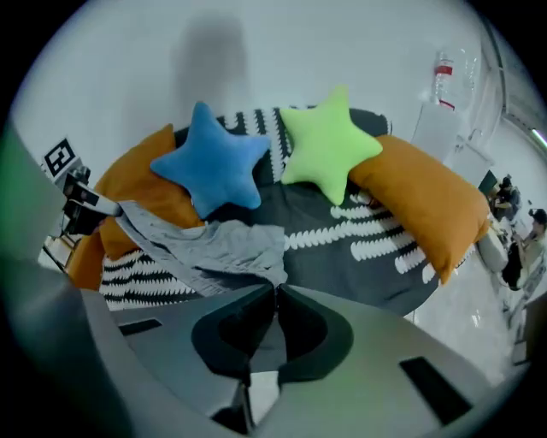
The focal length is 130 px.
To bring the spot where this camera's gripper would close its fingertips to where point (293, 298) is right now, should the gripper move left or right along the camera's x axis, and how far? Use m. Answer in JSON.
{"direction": "right", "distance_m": 0.021}

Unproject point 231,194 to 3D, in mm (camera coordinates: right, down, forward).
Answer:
(-140, -78, 405)

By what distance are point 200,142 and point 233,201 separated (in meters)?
0.21

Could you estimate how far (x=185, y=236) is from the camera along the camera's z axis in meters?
0.36

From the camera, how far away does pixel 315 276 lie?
0.29 m

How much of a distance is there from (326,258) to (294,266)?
88 millimetres

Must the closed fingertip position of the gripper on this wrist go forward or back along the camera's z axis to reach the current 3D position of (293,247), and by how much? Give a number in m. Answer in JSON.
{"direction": "forward", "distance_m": 0.239}

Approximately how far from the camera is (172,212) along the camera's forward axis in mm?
353

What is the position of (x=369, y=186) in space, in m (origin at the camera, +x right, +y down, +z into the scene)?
(0.309, -0.103, 0.359)

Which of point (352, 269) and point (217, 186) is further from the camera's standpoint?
point (217, 186)

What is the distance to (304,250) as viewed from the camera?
339mm

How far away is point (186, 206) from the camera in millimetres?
374

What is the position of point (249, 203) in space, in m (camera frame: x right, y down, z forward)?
(-0.088, -0.054, 0.446)

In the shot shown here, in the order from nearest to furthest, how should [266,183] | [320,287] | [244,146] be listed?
[320,287] → [244,146] → [266,183]

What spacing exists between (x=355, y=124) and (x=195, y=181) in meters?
0.69

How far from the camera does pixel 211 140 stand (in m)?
0.31

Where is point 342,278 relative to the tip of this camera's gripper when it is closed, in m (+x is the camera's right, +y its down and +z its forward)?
(0.174, 0.094, 0.174)

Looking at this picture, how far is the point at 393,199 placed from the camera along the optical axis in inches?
11.46

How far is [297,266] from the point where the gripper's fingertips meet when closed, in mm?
224

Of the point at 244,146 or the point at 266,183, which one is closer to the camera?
the point at 244,146

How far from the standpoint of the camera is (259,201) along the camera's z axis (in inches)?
18.20

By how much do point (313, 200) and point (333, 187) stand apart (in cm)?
8.5

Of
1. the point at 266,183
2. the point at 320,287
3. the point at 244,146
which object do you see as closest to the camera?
the point at 320,287

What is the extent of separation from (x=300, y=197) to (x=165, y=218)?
0.47m

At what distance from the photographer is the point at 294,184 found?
0.52 meters

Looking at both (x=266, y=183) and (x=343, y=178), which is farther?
(x=266, y=183)

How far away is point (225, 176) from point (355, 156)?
1.331 feet
